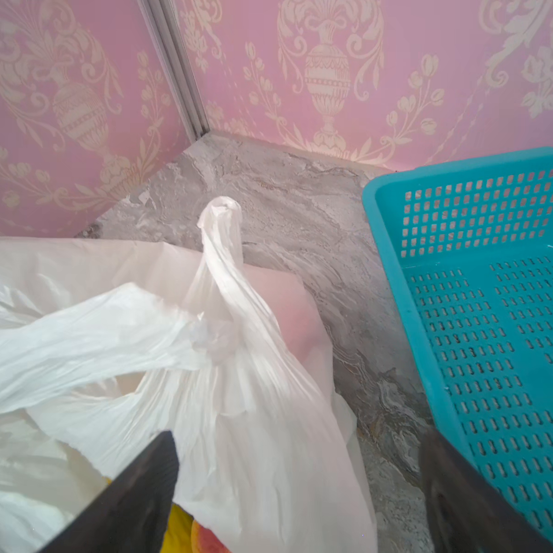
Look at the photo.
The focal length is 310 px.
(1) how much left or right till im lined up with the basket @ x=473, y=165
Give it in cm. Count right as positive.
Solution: 18.6
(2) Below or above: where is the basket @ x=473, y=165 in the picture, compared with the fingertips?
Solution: above
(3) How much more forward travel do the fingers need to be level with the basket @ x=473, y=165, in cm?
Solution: 27.5
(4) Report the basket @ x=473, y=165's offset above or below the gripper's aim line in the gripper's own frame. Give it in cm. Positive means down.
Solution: -3.6
